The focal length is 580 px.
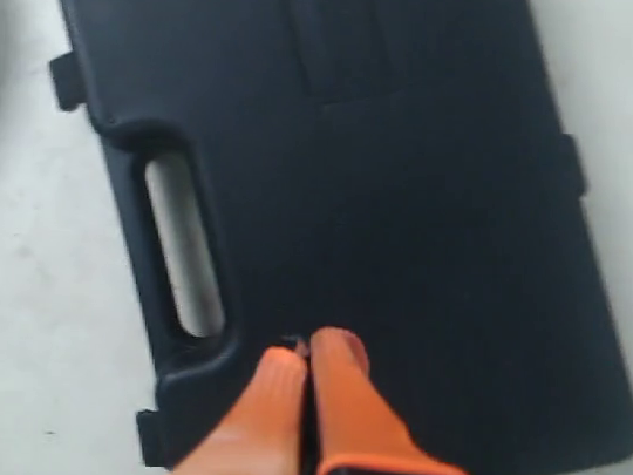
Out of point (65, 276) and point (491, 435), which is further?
point (65, 276)

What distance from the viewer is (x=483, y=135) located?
0.719 feet

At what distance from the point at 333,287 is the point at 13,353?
0.192 metres

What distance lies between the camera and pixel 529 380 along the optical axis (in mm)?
222

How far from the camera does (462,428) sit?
220mm

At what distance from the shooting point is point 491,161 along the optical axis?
0.219 meters

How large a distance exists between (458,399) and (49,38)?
0.880 ft

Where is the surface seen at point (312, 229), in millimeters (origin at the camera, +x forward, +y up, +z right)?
(216, 3, -2)

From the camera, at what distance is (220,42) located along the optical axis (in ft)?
0.698

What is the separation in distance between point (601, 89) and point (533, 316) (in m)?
0.127

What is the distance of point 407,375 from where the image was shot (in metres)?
0.219

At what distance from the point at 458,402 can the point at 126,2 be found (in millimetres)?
193

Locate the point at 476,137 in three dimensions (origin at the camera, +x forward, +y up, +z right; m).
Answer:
(0.219, 0.038, 0.061)

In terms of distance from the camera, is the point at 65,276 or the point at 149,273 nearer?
the point at 149,273

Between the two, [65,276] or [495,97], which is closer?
[495,97]

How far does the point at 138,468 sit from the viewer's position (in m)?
0.308

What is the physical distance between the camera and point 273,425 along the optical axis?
8.2 centimetres

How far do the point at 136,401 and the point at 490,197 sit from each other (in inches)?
8.24

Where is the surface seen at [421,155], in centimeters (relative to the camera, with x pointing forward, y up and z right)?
(21.7, 3.1, 4.0)

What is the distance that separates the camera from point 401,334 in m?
0.218

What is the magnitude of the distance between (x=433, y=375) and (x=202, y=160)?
118mm
